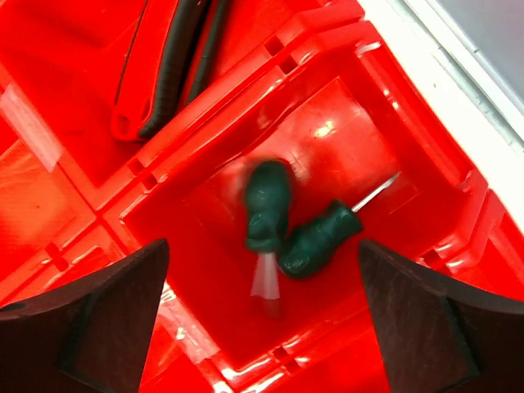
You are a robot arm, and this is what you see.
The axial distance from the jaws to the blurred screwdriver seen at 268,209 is 2.0 inches.
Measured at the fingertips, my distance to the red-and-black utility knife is 4.6 inches.
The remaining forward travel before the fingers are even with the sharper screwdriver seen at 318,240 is 1.2 inches.
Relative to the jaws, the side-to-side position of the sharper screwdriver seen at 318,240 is 1.3 inches to the right.
